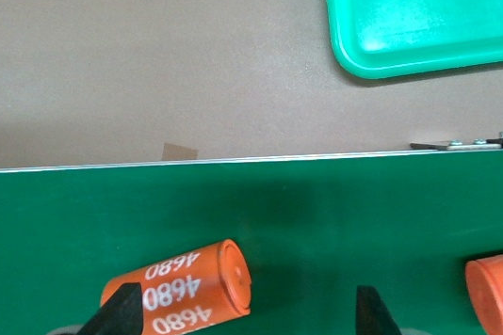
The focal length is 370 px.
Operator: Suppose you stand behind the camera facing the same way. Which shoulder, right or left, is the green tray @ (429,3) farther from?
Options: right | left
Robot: left
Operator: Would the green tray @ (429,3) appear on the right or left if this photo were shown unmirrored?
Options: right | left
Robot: right
